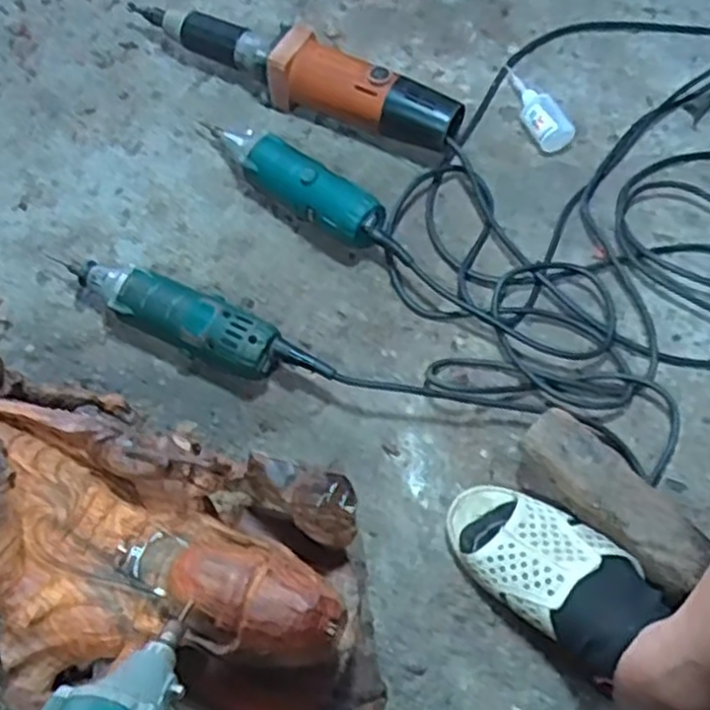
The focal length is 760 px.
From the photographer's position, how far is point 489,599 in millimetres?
592

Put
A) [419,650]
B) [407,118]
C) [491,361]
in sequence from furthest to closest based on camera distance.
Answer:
1. [407,118]
2. [491,361]
3. [419,650]

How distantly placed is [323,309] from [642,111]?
0.418 m

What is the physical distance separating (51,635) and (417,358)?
0.373m

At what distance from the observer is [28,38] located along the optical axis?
882mm

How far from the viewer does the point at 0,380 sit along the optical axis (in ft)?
1.835

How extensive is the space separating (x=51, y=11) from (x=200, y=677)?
78.9cm

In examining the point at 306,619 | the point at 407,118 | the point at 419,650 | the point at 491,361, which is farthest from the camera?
the point at 407,118

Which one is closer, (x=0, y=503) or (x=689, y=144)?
(x=0, y=503)

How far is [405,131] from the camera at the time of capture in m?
0.757

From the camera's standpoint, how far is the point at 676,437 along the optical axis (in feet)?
2.105

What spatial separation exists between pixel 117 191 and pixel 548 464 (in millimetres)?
503

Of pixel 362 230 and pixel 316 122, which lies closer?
pixel 362 230

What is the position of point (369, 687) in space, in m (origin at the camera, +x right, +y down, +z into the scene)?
(0.010, 0.240, 0.546)

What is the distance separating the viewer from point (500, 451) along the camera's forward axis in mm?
651

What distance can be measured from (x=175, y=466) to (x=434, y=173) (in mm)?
445

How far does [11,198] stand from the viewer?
2.526 feet

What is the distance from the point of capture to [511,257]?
2.391 feet

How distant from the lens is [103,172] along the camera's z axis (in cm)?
78.5

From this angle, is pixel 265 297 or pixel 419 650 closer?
pixel 419 650

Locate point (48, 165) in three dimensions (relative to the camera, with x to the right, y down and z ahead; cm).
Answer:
(-31.9, -19.8, 79.1)

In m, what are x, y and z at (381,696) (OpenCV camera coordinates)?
(0.019, 0.248, 0.550)

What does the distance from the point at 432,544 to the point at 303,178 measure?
1.139 feet
